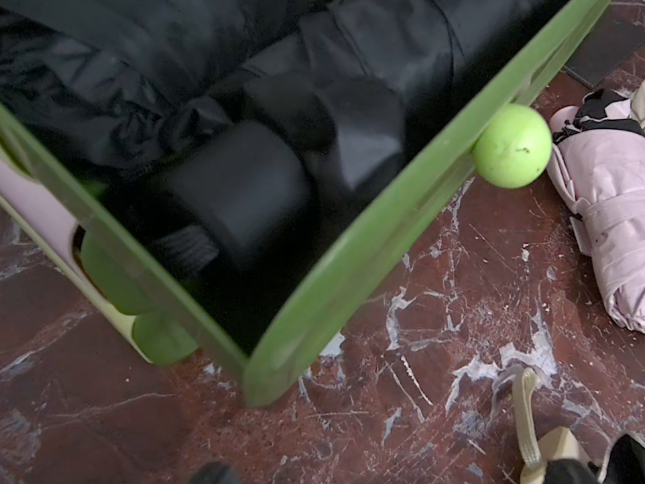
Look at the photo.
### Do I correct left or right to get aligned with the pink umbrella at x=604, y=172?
right

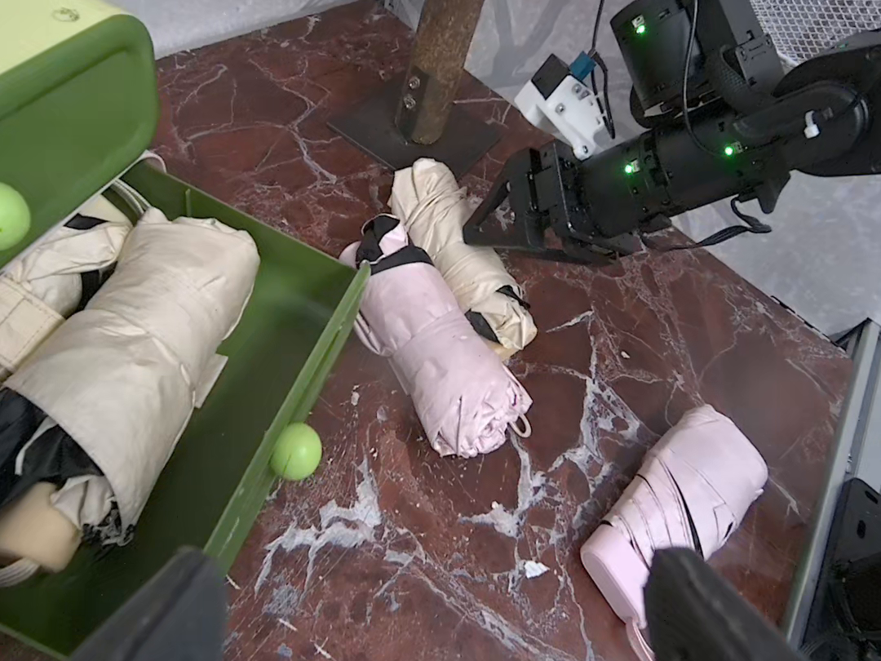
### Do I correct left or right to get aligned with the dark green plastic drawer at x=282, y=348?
left

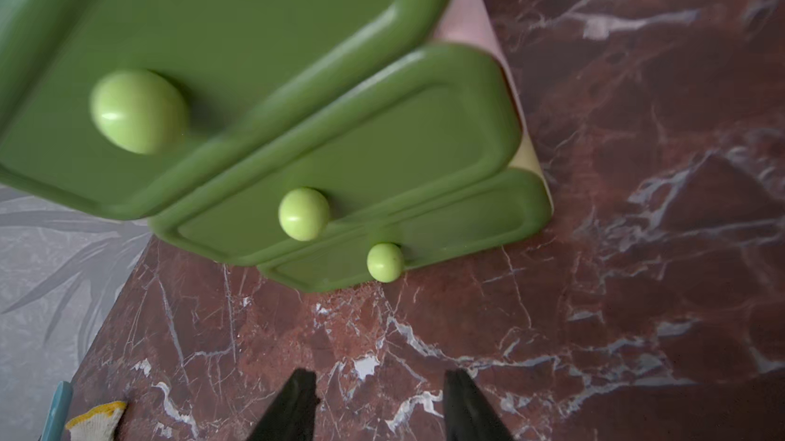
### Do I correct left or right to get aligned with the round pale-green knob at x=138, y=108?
left

